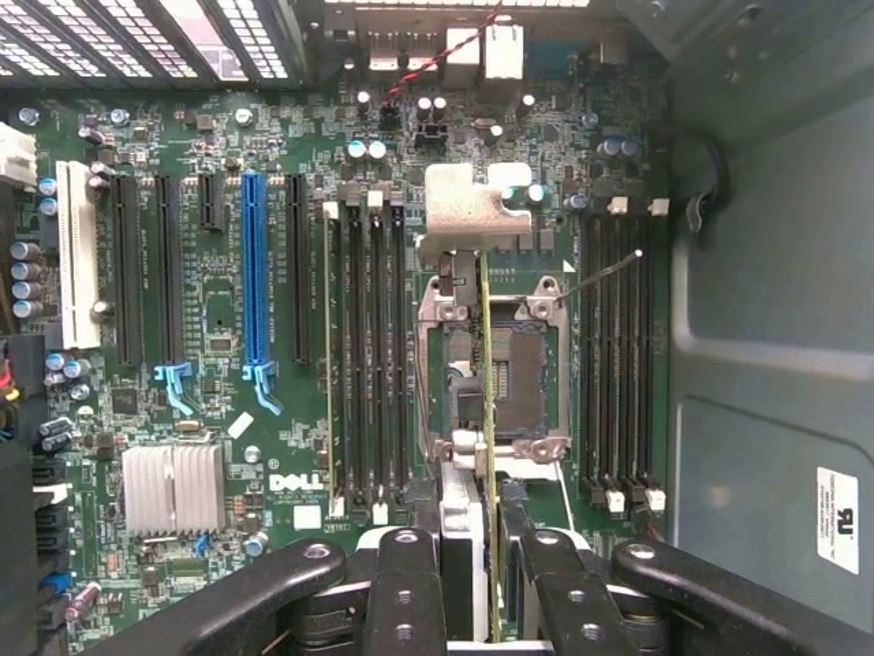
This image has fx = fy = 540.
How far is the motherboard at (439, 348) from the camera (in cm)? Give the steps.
Real size ≈ 30.7 cm
Edges: (45, 373), (665, 335)
Size in the image = √((665 − 45)² + (373 − 335)²) = 621 px
Depth = focal length × real size ÷ size in the image = 540 × 30.7 ÷ 621 = 26.7 cm
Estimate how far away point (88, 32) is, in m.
0.204
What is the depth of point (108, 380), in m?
0.262
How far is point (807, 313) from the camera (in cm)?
19.0
